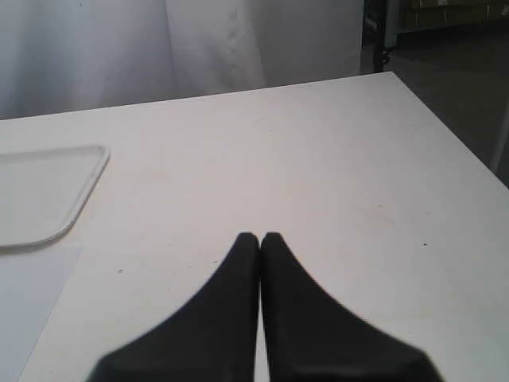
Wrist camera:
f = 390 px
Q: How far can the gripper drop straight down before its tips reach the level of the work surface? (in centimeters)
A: 16.8 centimetres
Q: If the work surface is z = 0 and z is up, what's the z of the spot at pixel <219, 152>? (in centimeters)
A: 0.0 centimetres
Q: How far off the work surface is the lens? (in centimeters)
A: 26.3 centimetres
